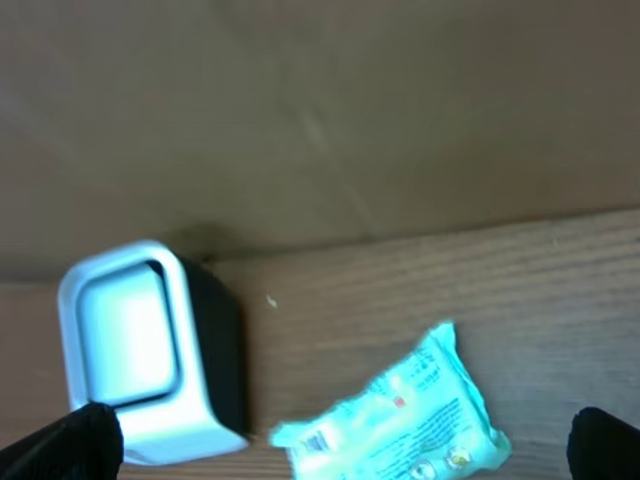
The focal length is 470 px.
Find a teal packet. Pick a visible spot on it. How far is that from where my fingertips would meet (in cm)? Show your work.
Where the fingertips would meet: at (346, 429), depth ≈ 9.5 cm
Teal packet: at (404, 438), depth ≈ 24.7 cm
Forward = object depth - fingertip depth = 24.7 - 9.5 = 15.2 cm
Right of the fingertips ≈ 3.0 cm
Down from the fingertips ≈ 6.1 cm
Distance = sqrt(forward^2 + right^2 + down^2) = sqrt(15.2^2 + 3.0^2 + 6.1^2) = 16.7 cm
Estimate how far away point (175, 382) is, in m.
0.264
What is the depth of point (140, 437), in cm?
26.5
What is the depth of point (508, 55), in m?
0.185
